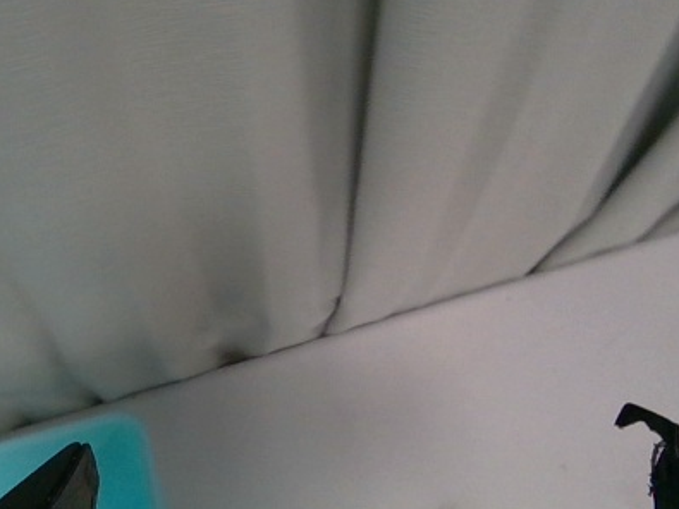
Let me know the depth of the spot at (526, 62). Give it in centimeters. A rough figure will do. 23 centimeters
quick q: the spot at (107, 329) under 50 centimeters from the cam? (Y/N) Y
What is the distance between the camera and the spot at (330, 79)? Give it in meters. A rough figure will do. 0.23 meters
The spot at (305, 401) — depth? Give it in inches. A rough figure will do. 15 inches
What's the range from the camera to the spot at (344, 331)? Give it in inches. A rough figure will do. 16 inches
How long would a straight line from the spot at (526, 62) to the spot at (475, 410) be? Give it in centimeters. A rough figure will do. 20 centimeters
